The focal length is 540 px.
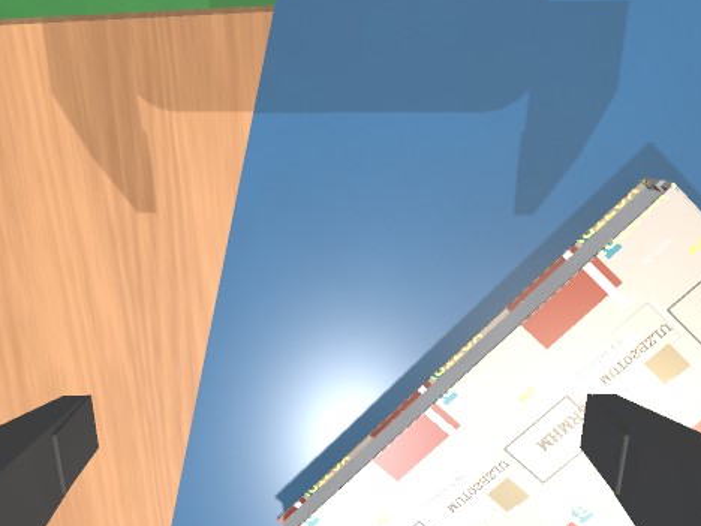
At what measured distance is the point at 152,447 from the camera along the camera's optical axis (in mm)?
190

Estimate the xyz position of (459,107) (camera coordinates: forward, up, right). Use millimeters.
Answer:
(162, 46, 32)

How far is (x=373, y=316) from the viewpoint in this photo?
0.585 feet

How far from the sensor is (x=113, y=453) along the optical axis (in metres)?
0.19

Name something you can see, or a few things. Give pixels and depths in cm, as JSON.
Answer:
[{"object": "book", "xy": [520, 408], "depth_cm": 17.0}]

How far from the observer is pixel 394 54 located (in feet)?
0.52

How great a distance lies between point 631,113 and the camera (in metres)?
0.16

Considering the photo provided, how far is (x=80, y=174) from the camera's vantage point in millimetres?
166

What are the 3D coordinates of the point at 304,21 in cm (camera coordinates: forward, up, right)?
(15.6, 6.9, -1.3)

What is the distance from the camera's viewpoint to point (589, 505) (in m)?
0.18

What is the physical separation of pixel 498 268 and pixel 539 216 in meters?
0.02

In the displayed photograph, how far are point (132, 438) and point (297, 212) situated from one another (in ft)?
0.34

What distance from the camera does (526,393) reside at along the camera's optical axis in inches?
6.63
